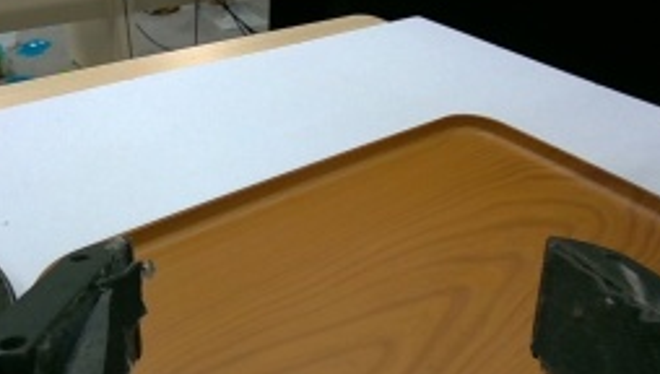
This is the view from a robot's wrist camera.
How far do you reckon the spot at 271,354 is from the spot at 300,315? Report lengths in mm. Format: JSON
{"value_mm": 30}
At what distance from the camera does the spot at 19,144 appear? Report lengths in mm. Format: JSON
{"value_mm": 405}
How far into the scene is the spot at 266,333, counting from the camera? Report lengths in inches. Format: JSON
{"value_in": 11.0}
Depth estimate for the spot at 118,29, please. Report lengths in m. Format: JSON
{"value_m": 1.680}
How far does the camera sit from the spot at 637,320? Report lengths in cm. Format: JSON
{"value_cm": 7.7}
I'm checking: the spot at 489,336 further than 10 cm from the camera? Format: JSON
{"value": true}
